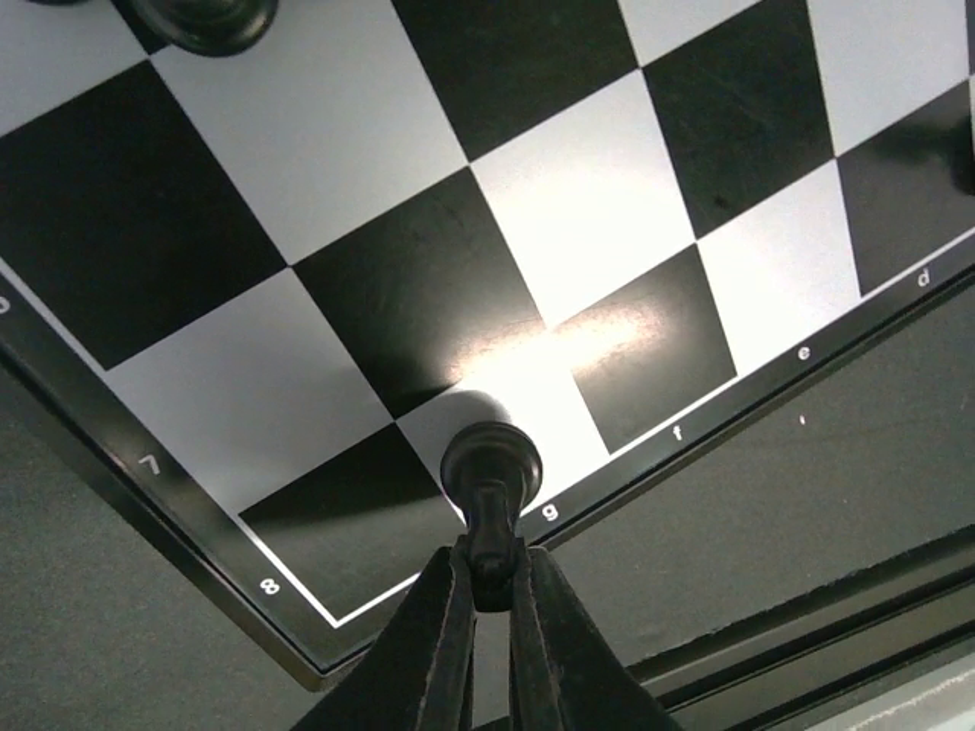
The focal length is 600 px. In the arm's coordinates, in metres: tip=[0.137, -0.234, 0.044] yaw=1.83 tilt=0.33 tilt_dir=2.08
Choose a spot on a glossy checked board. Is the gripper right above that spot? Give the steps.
Glossy checked board: at (590, 221)
Spot straight below the gripper: (493, 576)
Offset right in the picture ≈ 0.023 m
Offset up in the picture ≈ 0.053 m
Picture right, in the arm's axes = (cos(yaw), sin(yaw)) = (cos(1.83), sin(1.83)) = (-0.256, 0.967)
Picture up, in the arm's axes = (-sin(yaw), cos(yaw)) = (-0.967, -0.256)
Move = offset right × picture right + offset up × picture up = 0.023 × (-0.256, 0.967) + 0.053 × (-0.967, -0.256) = (-0.057, 0.009) m
Goal = tip + move = (0.137, -0.234) + (-0.057, 0.009) = (0.080, -0.225) m
Length of the move = √((-0.057)² + 0.009²) = 0.058 m
Lined up (within 0.02 m)? 0.058 ≥ 0.02, so no
